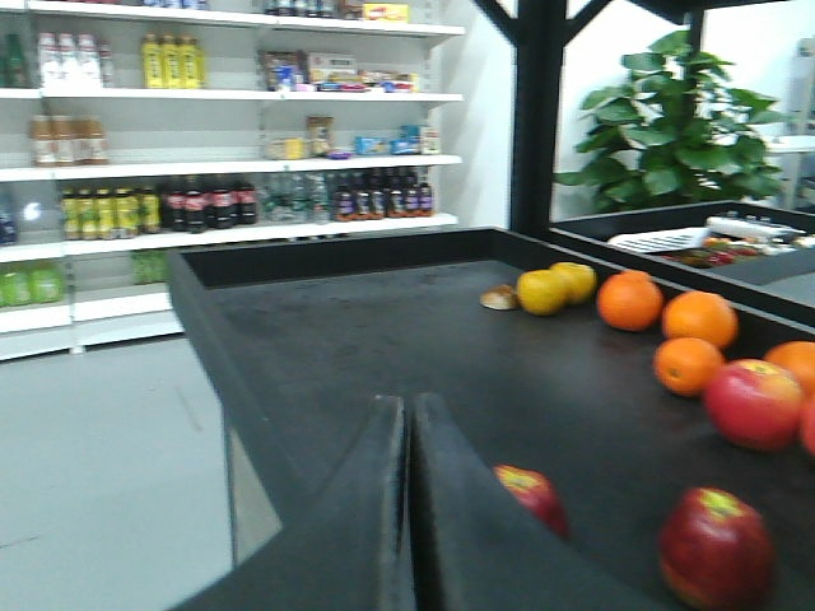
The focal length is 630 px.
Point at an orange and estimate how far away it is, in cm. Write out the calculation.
Position in the image: (685, 362)
Endpoints: (666, 387), (702, 339)
Apparent span = √((702 - 666)² + (387 - 339)²) = 60 px
Real span ≈ 7.4 cm
Distance from the camera = focal length · real span / apparent span = 630 · 7.4 / 60 = 77.7 cm
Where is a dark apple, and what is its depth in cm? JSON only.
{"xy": [717, 554], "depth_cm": 42.8}
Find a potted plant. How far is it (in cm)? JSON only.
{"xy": [675, 139], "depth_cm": 253.9}
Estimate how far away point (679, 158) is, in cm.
245.2
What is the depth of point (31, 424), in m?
1.979
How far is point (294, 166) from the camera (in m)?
2.751
